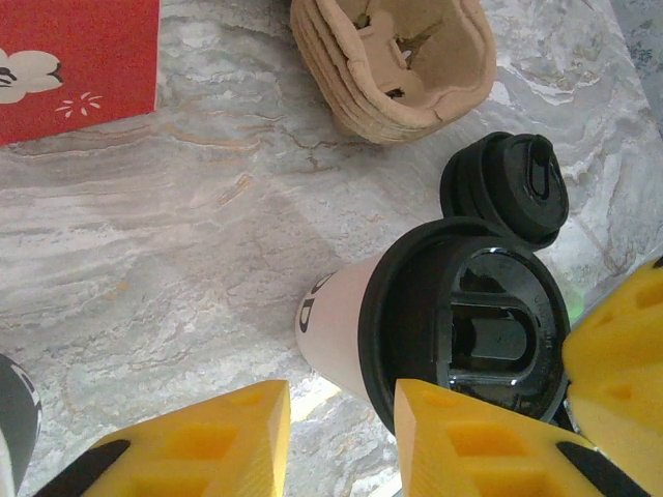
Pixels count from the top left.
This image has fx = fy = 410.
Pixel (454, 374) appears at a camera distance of 123 millimetres.
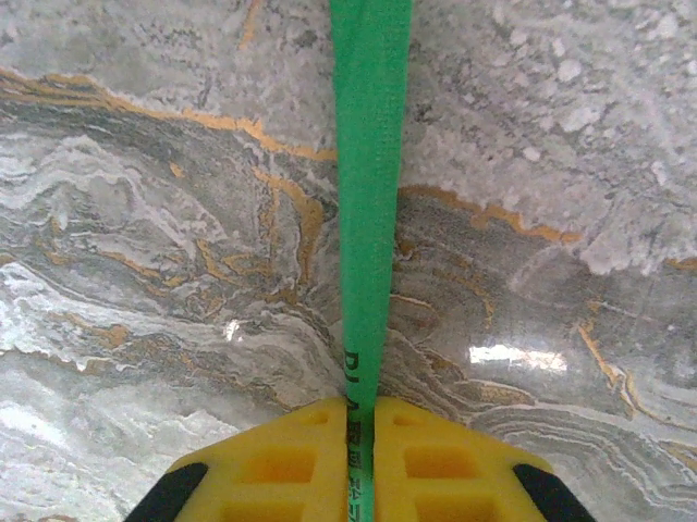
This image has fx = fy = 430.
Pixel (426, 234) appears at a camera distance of 77 millimetres.
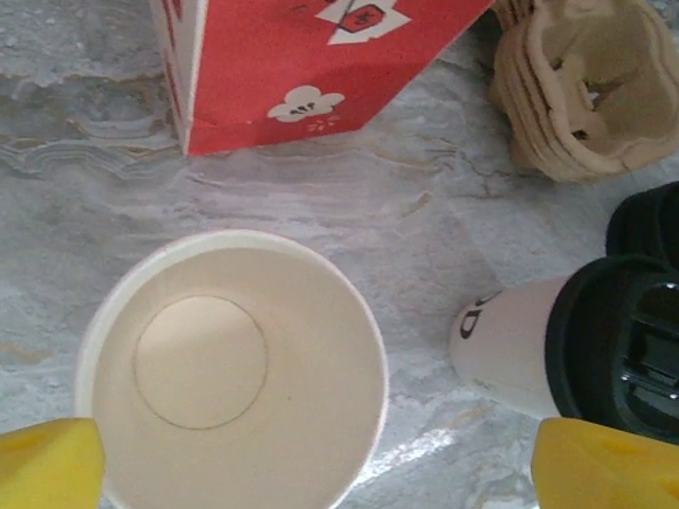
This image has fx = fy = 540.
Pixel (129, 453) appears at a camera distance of 157 millimetres.
